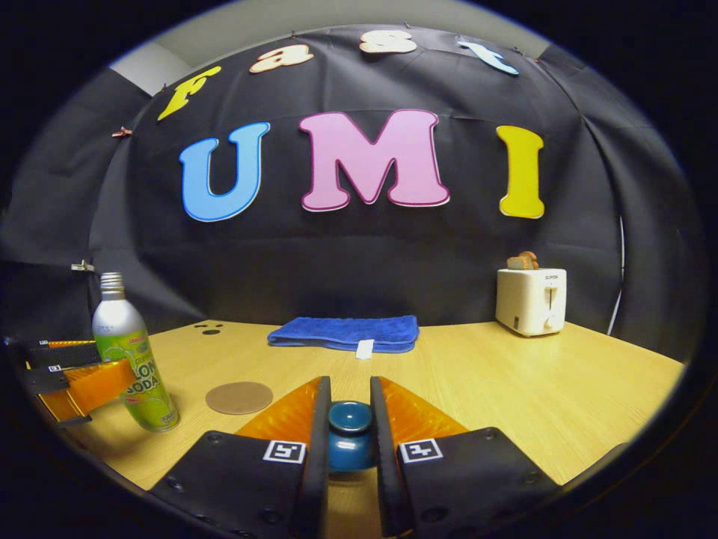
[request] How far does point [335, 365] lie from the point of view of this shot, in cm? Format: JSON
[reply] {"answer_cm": 43.0}
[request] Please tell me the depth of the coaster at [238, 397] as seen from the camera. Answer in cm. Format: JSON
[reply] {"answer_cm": 26.9}
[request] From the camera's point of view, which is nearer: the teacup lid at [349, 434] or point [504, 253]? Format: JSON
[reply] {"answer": "teacup lid at [349, 434]"}
